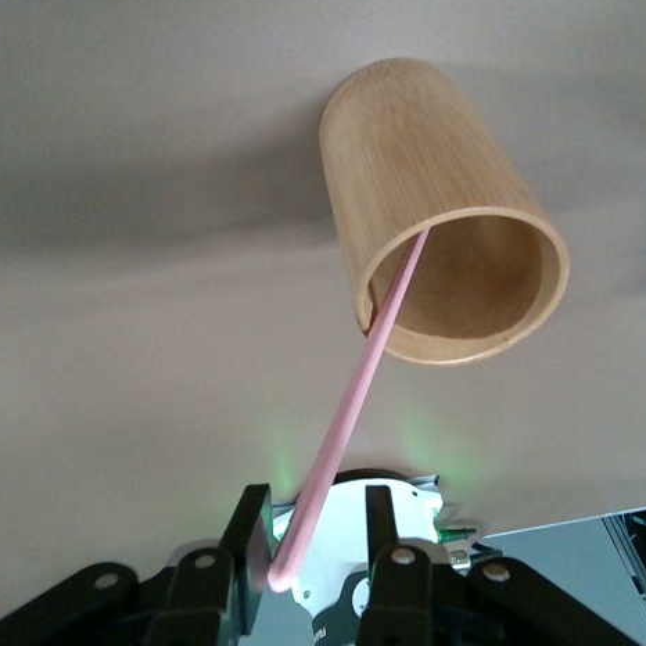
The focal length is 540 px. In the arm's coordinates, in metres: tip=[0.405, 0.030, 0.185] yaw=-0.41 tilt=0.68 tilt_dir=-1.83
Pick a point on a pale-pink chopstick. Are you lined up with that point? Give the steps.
Pale-pink chopstick: pixel (359, 397)
Where the gripper would land if lowered straight down: (287, 184)
Offset right in the image ≈ 0.017 m
Offset up in the image ≈ 0.014 m, after correcting for the viewing angle (in raw pixels, the point is below the landing spot)
Image right, in the arm's axes = (cos(yaw), sin(yaw)) = (cos(-0.41), sin(-0.41)) = (0.917, -0.399)
Image up, in the arm's axes = (-sin(yaw), cos(yaw)) = (0.399, 0.917)
Move = offset right * image right + offset up * image up = 0.017 * (0.917, -0.399) + 0.014 * (0.399, 0.917) = (0.021, 0.006) m
Goal = tip + move = (0.405, 0.030) + (0.021, 0.006) = (0.426, 0.036) m
Length of the move = sqrt(0.021^2 + 0.006^2) = 0.022 m
Lined up (within 0.02 m)? 0.022 >= 0.02, so no
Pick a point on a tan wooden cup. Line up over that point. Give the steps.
Tan wooden cup: pixel (426, 187)
Where the gripper would land if lowered straight down: (287, 184)
Offset right in the image ≈ 0.047 m
Offset up in the image ≈ 0.061 m
Image right, in the arm's axes = (cos(yaw), sin(yaw)) = (cos(-0.41), sin(-0.41)) = (0.917, -0.399)
Image up, in the arm's axes = (-sin(yaw), cos(yaw)) = (0.399, 0.917)
Move = offset right * image right + offset up * image up = 0.047 * (0.917, -0.399) + 0.061 * (0.399, 0.917) = (0.067, 0.037) m
Goal = tip + move = (0.405, 0.030) + (0.067, 0.037) = (0.472, 0.067) m
Length of the move = sqrt(0.067^2 + 0.037^2) = 0.077 m
Lined up before moving (within 0.02 m)? 0.077 >= 0.02, so no
